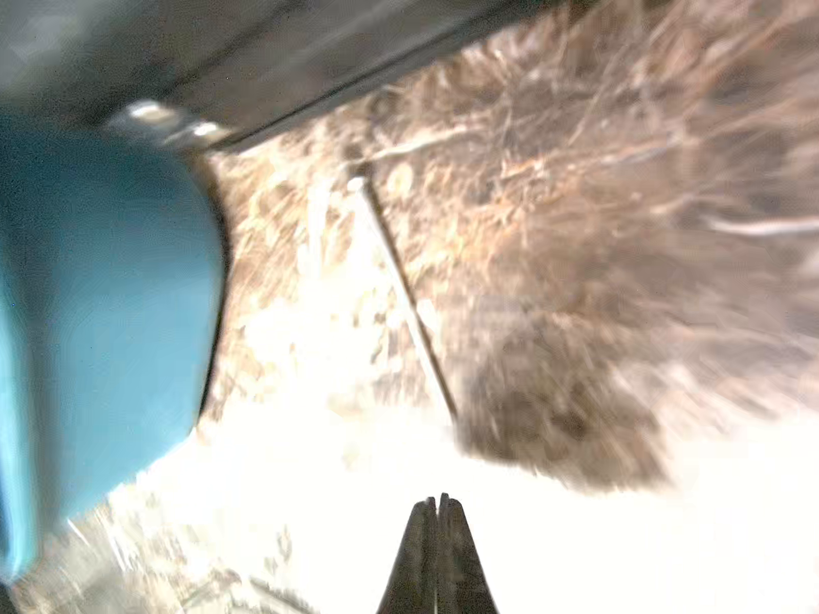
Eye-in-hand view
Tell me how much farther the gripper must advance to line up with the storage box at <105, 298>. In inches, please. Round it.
1
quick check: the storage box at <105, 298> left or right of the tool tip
left
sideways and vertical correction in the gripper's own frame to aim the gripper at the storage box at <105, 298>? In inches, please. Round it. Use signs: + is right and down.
-4, -2
